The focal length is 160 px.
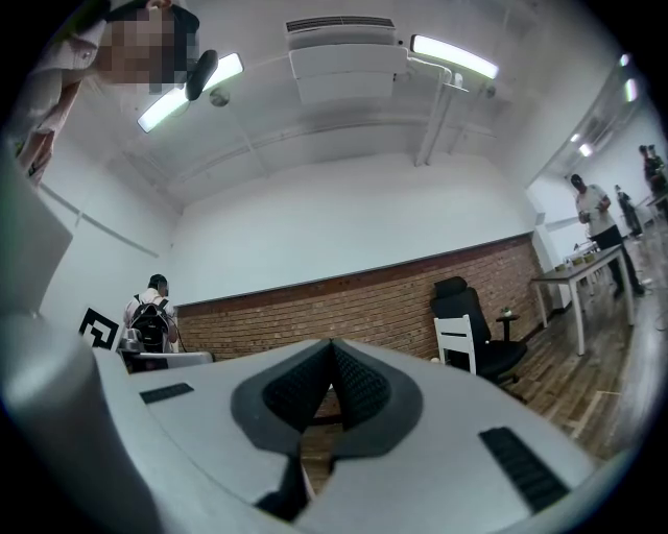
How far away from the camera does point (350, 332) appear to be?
1.392 metres

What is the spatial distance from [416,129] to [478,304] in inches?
89.90

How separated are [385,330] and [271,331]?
111.5cm

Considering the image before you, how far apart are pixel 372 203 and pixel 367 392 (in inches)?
71.20

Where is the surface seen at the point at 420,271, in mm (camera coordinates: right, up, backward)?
(886, -76, -1520)

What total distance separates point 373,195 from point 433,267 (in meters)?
1.053

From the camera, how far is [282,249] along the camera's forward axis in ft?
5.158

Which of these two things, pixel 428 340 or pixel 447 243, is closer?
pixel 428 340

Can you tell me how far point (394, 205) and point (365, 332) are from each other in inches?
53.96

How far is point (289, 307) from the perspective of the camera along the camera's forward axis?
59.50 inches

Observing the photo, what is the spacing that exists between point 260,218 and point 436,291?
2.065 m

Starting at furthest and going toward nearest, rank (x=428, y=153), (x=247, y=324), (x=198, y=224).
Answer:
(x=198, y=224) > (x=428, y=153) > (x=247, y=324)

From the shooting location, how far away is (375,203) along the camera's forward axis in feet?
5.461

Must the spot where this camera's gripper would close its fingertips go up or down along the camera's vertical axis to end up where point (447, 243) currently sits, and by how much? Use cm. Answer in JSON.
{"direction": "up", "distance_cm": 27.5}

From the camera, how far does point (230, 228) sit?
172.5cm

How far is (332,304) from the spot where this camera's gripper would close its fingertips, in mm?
1428

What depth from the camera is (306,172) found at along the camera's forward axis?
1.904m

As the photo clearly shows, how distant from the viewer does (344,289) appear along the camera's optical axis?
60.26 inches

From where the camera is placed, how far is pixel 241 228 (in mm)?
1707

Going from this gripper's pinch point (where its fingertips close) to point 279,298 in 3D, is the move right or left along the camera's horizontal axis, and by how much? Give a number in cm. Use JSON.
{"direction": "left", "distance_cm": 57.5}

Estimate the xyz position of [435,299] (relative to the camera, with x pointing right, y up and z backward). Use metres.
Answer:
(0.946, -0.335, -1.310)

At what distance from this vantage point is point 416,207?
1.613m

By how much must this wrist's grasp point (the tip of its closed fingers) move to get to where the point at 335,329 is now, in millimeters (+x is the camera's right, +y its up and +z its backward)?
(8, -559, -1307)

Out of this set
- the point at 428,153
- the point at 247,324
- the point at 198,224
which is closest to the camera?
the point at 247,324

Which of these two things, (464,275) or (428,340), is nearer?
(428,340)

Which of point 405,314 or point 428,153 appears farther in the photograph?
point 428,153

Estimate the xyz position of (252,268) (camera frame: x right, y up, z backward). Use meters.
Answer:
(-0.878, -0.044, -1.535)
